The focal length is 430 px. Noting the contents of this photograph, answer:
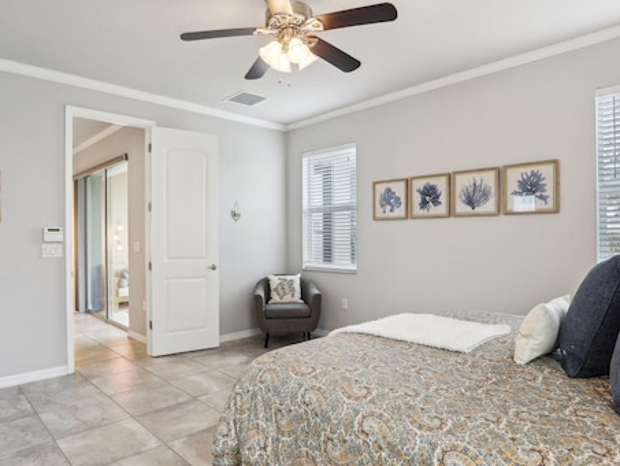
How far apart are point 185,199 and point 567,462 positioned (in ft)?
13.2

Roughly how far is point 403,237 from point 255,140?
7.17ft

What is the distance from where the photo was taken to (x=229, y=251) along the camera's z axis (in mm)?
4944

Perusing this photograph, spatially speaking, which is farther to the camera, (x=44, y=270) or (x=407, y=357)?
(x=44, y=270)

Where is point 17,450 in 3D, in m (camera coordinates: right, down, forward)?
(-1.68, 1.24, 2.33)

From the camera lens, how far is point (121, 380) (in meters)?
3.53

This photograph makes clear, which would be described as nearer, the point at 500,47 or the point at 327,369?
the point at 327,369

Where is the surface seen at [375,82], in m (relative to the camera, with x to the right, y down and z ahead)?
(0.60, -1.39, 4.05)

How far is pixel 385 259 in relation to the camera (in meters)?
4.47

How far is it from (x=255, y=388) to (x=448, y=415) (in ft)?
2.58

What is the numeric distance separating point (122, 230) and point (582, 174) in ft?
17.5

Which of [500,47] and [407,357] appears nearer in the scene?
[407,357]

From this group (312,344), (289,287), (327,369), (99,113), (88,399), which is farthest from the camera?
(289,287)

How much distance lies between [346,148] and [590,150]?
2.33 m

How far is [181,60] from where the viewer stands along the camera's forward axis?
344cm

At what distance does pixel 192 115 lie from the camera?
4638 mm

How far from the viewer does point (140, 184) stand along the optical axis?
4.82 metres

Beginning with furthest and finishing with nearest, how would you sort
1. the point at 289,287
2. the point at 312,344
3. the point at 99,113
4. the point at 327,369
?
the point at 289,287 > the point at 99,113 > the point at 312,344 > the point at 327,369

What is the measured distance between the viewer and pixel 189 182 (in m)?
4.48

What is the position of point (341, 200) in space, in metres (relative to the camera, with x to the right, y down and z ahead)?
(0.35, -0.37, 4.99)

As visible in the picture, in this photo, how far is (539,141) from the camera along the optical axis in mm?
3449

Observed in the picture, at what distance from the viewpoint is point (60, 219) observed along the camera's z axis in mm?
3654

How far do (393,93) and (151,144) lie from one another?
2482mm
